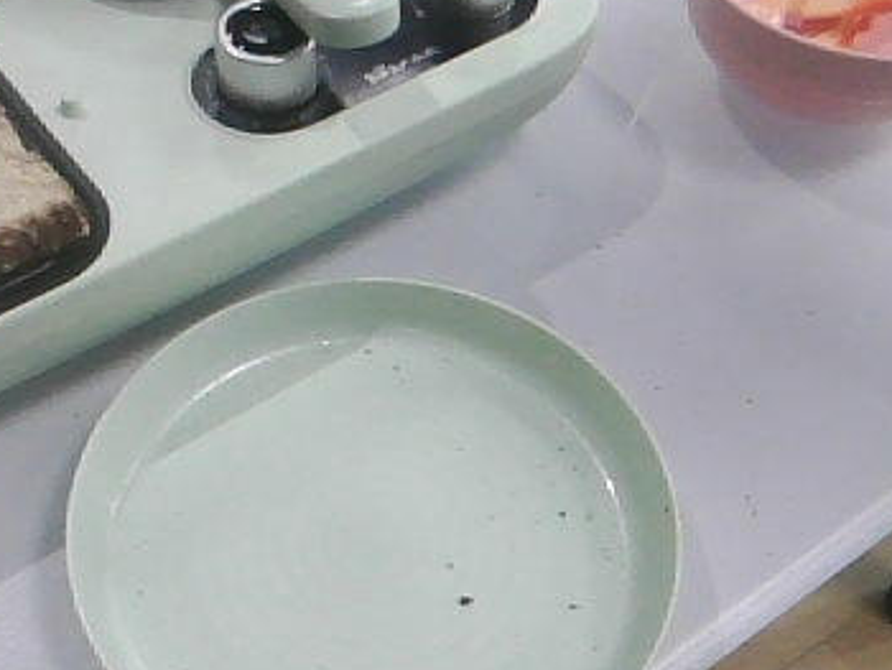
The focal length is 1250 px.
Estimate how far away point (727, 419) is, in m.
0.427
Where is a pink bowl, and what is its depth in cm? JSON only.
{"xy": [760, 57], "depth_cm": 45.8}
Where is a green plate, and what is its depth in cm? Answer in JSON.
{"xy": [375, 520], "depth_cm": 39.6}
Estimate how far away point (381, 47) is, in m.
0.429
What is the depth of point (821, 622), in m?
1.238
